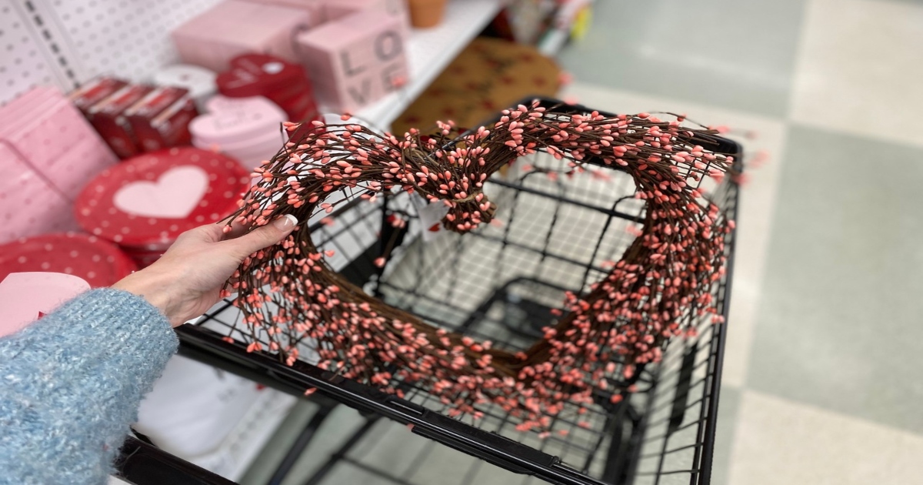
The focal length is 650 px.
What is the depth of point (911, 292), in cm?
112.1
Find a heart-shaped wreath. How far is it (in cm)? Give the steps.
Pixel: (457, 182)
Edges: (235, 274), (723, 245)
Apparent span = sqrt((723 - 235)^2 + (274 - 245)^2) = 489 px
Physical span: about 42.4 cm
Distance from the camera = focal length * physical span / apparent span = 650 * 42.4 / 489 = 56.4 cm
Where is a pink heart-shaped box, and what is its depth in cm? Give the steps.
Pixel: (236, 121)
Edges: (189, 128), (284, 112)
Apparent span = sqrt((284 - 189)^2 + (128 - 112)^2) = 96 px
Physical span: about 12.3 cm
Distance from the camera = focal length * physical span / apparent span = 650 * 12.3 / 96 = 83.3 cm
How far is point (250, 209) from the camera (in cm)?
51.4
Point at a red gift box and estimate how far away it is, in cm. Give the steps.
Pixel: (160, 197)
Edges: (77, 219), (248, 175)
Apparent span = sqrt((248 - 77)^2 + (219 - 175)^2) = 177 px
Physical span: about 20.8 cm
Distance from the camera = focal length * physical span / apparent span = 650 * 20.8 / 177 = 76.4 cm
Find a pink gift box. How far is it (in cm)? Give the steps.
Pixel: (354, 59)
Edges: (309, 73), (405, 42)
Apparent span = sqrt((405 - 309)^2 + (73 - 42)^2) = 101 px
Physical span: about 15.3 cm
Distance from the camera = focal length * physical span / apparent span = 650 * 15.3 / 101 = 98.5 cm
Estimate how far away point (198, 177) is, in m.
0.773
